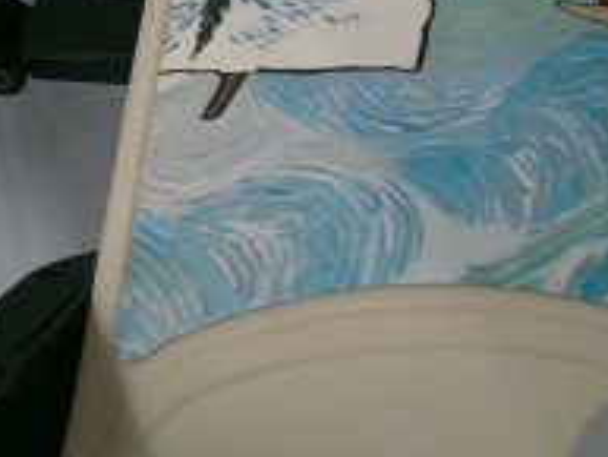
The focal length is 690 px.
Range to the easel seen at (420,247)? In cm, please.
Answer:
Approx. 6.9 centimeters
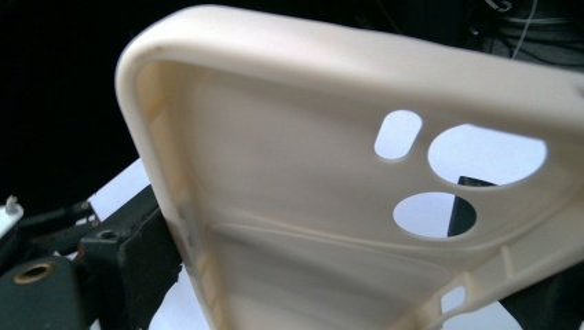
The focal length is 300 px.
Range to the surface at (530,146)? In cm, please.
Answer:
Approx. 27.8 centimeters
